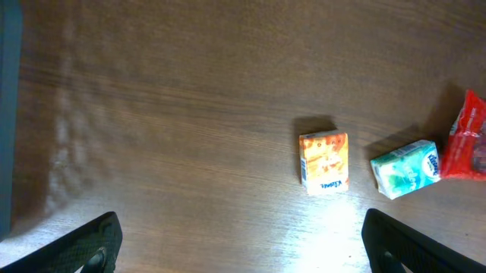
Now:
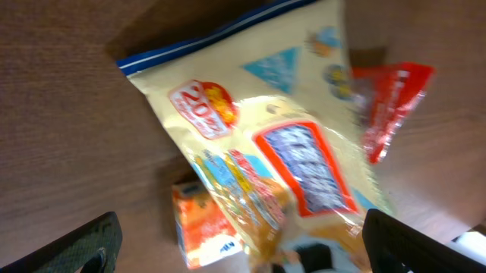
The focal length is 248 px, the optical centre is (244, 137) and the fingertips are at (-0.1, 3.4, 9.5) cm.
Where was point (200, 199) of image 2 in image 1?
[317, 140]
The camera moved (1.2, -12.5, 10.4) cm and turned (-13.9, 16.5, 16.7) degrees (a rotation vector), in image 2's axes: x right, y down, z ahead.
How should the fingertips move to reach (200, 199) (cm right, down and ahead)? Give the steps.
Match in image 1: (317, 140)
Lens distortion: small
With the camera's turn undone = (317, 140) rotated by (13.9, -16.5, -16.7) degrees = (234, 69)
Shift in y = 69 - 199 = -130 px
Pixels from centre = 69 - 137 = -68 px
Depth = (focal length * move down - pixels from centre * move ahead) / shift = (248 * (-12.5) - (-68) * 10.4) / (-130) = (-3100 - (-707.2)) / (-130) = -2392.8 / (-130) = 18.4 cm
Right of the camera = (x - centre x) * depth / focal length = (200 - 244) * 18.4 / 248 = -3.3 cm
Down from the camera = (y - centre y) * depth / focal length = (199 - 137) * 18.4 / 248 = 4.6 cm
Offset = (right, down, depth) - fingertips = (-3.3, 4.6, 18.4) - (-0.1, 3.4, 9.5) = (-3.2, 1.2, 8.9) cm
Between the fingers? no
